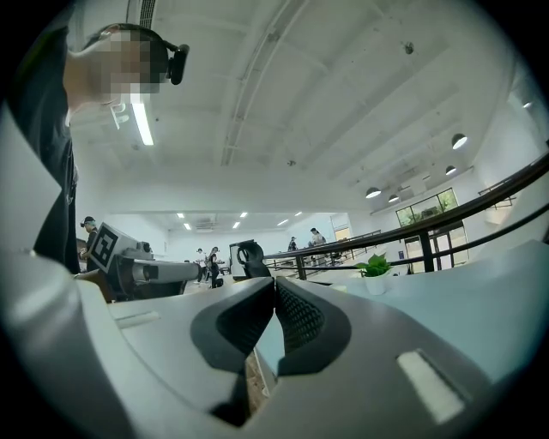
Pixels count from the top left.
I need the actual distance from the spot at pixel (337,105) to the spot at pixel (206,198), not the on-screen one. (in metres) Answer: It comes to 3.706 m.
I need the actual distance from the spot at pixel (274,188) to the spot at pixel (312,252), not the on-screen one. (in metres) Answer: It comes to 2.732 m.
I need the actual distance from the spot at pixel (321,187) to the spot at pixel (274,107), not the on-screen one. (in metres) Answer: It comes to 3.306 m.
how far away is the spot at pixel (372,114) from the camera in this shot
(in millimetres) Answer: 2306 mm or so.
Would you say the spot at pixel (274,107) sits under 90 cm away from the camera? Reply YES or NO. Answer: NO
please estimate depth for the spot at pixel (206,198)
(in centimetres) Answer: Around 288.4 cm.
